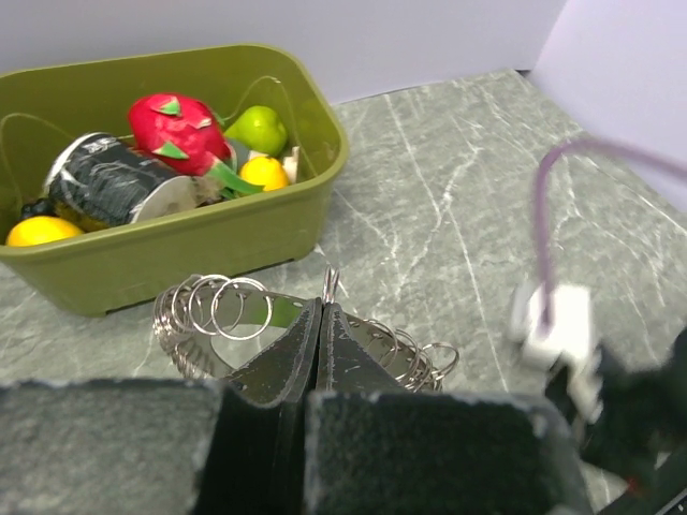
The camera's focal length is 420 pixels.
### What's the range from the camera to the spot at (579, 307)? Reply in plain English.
The spot at (579, 307) is at a depth of 28.4 centimetres.

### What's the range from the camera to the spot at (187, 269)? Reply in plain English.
The spot at (187, 269) is at a depth of 47.5 centimetres.

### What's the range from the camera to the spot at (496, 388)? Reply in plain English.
The spot at (496, 388) is at a depth of 49.6 centimetres.

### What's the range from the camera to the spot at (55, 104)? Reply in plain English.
The spot at (55, 104) is at a depth of 51.3 centimetres.

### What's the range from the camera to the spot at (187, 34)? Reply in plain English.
The spot at (187, 34) is at a depth of 56.6 centimetres.

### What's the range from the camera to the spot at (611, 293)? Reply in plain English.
The spot at (611, 293) is at a depth of 59.4 centimetres.

